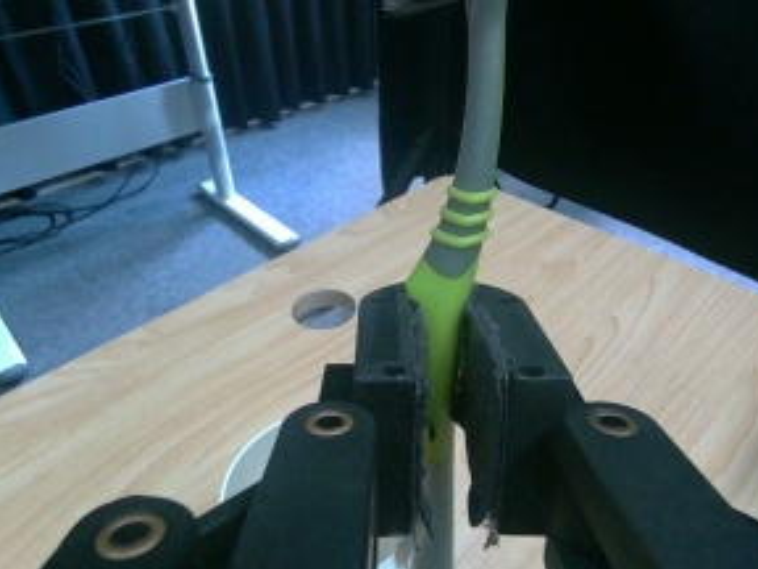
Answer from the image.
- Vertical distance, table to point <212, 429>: 0.0 cm
